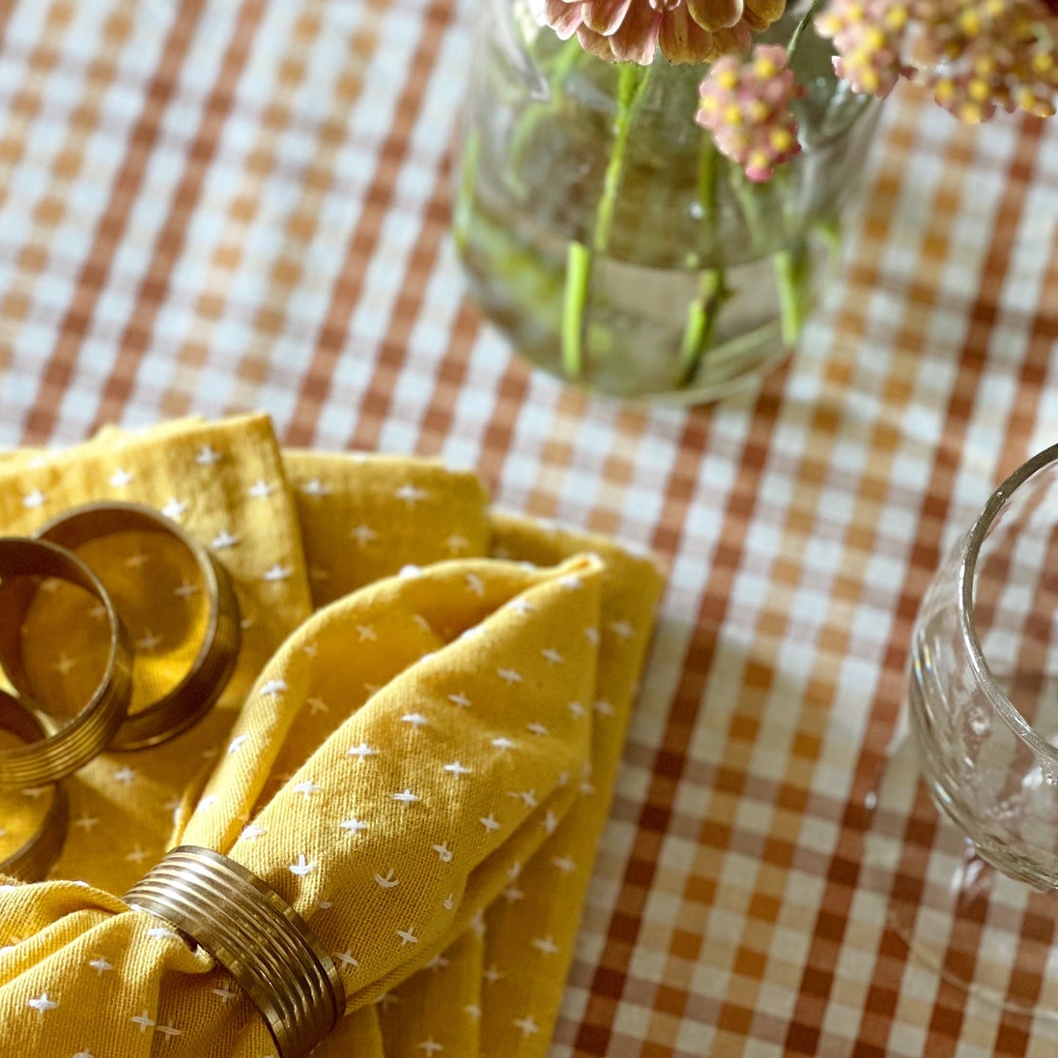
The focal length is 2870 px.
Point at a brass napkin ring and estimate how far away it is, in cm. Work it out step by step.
Pixel: (206, 655)
Opposite edges: (37, 536), (219, 695)
Apparent size = √((219 - 37)² + (695 - 536)²) = 242 px
Real size ≈ 5.1 cm
Distance = focal length × real size / apparent size = 2870 × 5.1 / 242 = 60.5 cm
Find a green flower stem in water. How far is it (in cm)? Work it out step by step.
Pixel: (604, 218)
Opposite edges: (567, 374), (638, 66)
Apparent size = √((638 - 567)² + (374 - 66)²) = 316 px
Real size ≈ 7.1 cm
Distance = focal length × real size / apparent size = 2870 × 7.1 / 316 = 64.5 cm
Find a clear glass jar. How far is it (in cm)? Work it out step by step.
Pixel: (645, 207)
Opposite edges: (467, 125), (820, 289)
Apparent size = √((820 - 467)² + (289 - 125)²) = 389 px
Real size ≈ 8.7 cm
Distance = focal length × real size / apparent size = 2870 × 8.7 / 389 = 64.2 cm
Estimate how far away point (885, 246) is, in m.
0.72
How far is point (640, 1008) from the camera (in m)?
0.64
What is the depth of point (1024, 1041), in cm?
63.5
